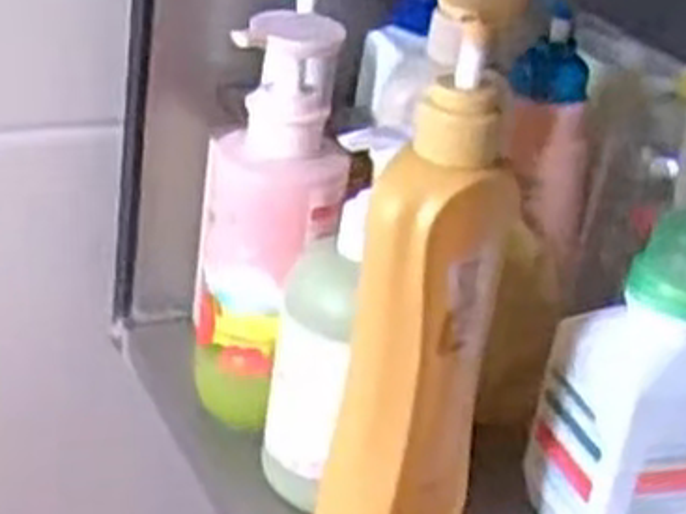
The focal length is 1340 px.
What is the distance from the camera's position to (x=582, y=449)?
1.987 ft

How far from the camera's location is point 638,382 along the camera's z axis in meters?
0.581

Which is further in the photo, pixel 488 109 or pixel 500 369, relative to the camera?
pixel 500 369

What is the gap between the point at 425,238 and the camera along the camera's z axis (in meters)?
0.500

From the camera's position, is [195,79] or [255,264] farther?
[195,79]

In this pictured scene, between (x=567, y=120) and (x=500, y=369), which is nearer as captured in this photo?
(x=567, y=120)

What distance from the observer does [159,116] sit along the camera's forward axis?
0.750m

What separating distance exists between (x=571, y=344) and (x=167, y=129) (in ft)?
0.872

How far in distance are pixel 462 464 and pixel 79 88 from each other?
0.311m

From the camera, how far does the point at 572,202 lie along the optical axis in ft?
2.209

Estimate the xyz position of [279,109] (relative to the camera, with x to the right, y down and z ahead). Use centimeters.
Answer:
(-2.9, -6.8, 61.7)

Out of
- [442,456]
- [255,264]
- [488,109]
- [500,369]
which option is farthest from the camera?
[500,369]

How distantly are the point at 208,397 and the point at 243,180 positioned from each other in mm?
116

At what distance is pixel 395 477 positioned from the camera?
545 mm

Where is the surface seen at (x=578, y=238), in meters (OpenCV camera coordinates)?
(0.116, -0.009, 0.680)

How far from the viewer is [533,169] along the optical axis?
66.5 centimetres

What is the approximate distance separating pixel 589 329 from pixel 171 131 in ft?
0.888

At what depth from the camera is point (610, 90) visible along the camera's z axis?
65.2 cm

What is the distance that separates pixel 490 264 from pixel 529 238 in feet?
0.490

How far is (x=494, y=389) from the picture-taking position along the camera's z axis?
73.2cm

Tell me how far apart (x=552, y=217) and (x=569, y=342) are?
0.272ft

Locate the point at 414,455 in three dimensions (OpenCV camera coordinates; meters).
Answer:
(0.028, 0.080, 0.545)

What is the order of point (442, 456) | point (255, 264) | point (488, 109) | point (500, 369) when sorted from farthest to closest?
1. point (500, 369)
2. point (255, 264)
3. point (442, 456)
4. point (488, 109)
